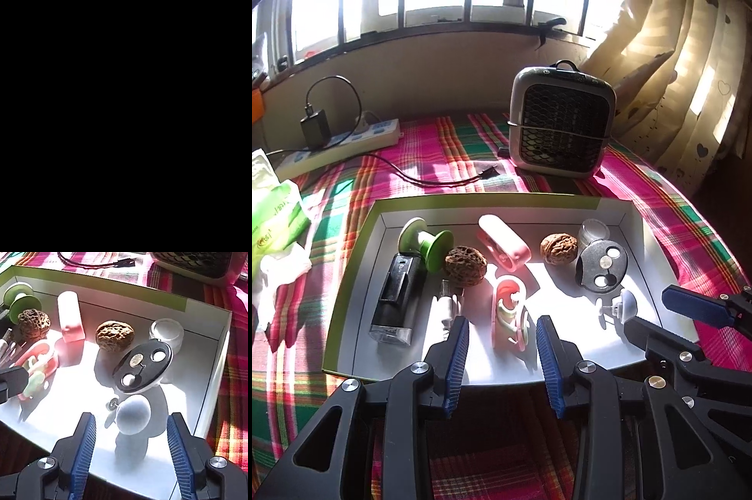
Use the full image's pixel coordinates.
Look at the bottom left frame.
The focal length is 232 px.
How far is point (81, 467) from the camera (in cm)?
8.5
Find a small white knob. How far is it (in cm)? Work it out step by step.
Pixel: (133, 415)
Edges: (116, 424), (150, 406)
Size in pixels = √((150 − 116)² + (424 − 406)²) = 38 px
Physical size ≈ 2.3 cm
Depth = focal length × physical size ÷ size in pixels = 232 × 2.3 ÷ 38 = 14.0 cm
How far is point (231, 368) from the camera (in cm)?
18.0
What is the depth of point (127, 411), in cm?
13.6
